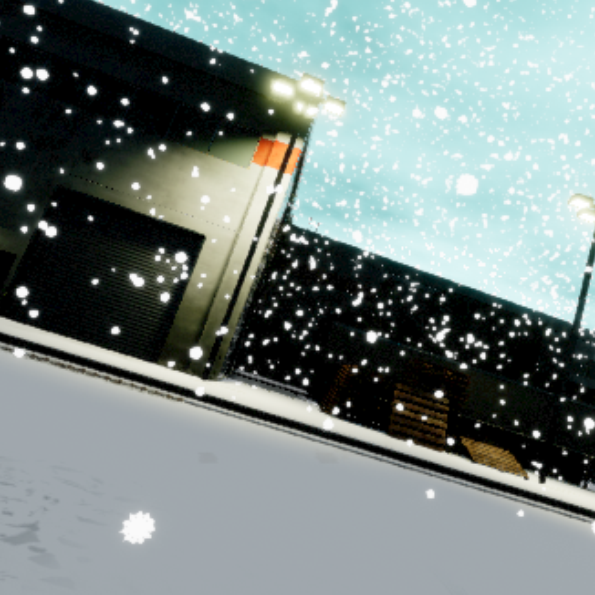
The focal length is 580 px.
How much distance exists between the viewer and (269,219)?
20.5 metres

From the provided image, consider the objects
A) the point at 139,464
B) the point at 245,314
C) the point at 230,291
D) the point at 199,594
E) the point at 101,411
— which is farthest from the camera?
the point at 245,314

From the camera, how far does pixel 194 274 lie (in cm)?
2033

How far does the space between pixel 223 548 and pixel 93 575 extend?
3.81ft

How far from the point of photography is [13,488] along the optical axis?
14.5ft

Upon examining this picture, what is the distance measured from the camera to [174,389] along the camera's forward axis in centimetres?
1364

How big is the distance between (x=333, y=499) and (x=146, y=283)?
1452 cm

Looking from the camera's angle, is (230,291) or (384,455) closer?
(384,455)

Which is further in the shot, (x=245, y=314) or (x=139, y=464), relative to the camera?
(x=245, y=314)

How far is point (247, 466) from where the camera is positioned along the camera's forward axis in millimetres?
7851

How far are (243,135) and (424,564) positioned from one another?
17905 mm

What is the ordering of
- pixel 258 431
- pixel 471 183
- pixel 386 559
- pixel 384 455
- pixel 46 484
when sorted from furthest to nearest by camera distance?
pixel 384 455, pixel 258 431, pixel 386 559, pixel 46 484, pixel 471 183

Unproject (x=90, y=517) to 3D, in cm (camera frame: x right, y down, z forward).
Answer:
(-133, 144, 428)

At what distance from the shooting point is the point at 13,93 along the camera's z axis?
808 inches

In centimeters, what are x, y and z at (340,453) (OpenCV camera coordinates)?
(99, 320, 1245)

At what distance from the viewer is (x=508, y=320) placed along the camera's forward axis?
106 feet

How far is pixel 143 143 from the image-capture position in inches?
813

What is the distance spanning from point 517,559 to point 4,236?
1837 cm

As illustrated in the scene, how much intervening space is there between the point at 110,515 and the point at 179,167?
17.5 m

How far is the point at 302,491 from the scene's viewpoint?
284 inches

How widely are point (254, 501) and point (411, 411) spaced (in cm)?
1416

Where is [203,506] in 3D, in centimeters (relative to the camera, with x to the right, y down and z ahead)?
(-74, 175, 531)

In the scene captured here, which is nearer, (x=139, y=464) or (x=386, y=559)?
(x=386, y=559)
